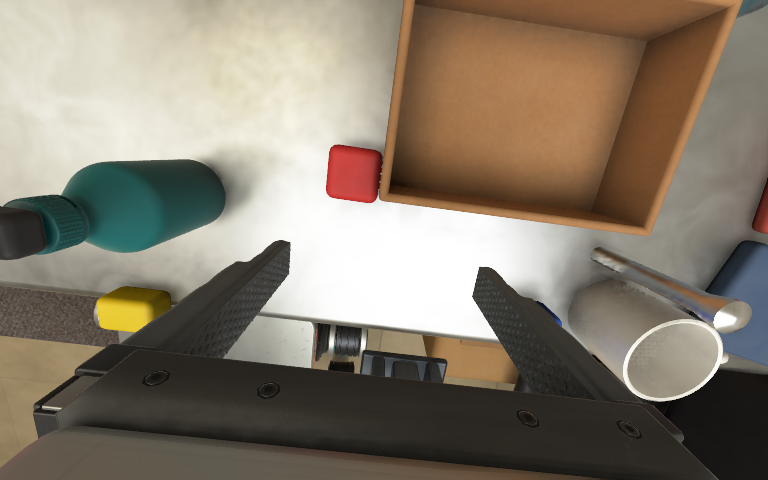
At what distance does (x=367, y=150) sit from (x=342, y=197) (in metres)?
0.049

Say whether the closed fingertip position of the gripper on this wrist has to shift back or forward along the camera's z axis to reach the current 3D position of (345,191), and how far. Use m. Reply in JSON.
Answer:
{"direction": "forward", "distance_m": 0.071}

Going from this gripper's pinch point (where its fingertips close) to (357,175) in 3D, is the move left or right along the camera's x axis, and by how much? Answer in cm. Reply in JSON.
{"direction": "left", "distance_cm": 2.4}

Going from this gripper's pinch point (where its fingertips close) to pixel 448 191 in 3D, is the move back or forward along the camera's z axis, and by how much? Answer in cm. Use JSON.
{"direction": "forward", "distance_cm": 11.3}

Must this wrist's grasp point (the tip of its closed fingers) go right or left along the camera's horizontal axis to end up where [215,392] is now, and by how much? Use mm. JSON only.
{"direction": "left", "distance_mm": 35}

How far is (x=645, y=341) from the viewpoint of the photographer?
1.129 ft

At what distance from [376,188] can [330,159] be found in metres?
0.049

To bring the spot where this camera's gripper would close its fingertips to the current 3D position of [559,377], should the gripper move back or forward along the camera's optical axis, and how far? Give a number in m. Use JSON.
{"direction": "back", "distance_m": 0.096}

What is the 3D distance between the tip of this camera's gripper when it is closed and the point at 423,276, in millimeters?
158

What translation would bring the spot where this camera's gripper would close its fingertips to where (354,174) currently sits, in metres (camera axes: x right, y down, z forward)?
(-0.027, -0.081, 0.066)

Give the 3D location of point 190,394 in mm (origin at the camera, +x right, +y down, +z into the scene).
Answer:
(-40, 32, 62)

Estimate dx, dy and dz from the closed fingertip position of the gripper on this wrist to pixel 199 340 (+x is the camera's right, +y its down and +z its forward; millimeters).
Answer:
(-62, 13, -106)

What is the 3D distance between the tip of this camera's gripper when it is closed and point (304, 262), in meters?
0.171

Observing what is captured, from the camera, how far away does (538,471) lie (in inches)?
2.30

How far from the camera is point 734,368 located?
1.295 ft

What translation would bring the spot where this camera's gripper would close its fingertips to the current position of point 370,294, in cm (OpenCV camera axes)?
(-1.6, 4.5, 15.5)

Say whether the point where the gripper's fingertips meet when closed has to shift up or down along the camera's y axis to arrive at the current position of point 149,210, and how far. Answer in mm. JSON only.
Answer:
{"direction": "up", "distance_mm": 43}

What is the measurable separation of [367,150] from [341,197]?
0.049 metres

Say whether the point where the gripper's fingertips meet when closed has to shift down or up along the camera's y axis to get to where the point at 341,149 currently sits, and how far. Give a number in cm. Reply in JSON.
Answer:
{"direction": "up", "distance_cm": 10.2}

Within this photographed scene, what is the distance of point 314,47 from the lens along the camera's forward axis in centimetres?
28.9
